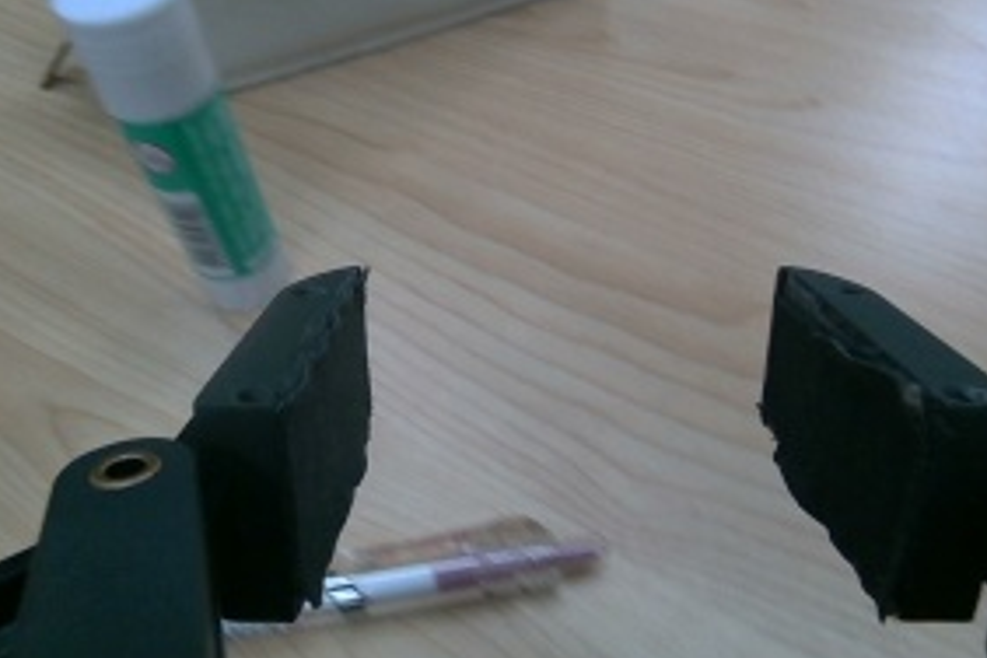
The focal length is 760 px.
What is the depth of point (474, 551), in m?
0.176
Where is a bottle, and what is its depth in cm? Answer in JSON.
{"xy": [117, 1], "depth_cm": 15.2}
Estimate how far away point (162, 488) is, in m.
0.064
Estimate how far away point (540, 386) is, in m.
0.203
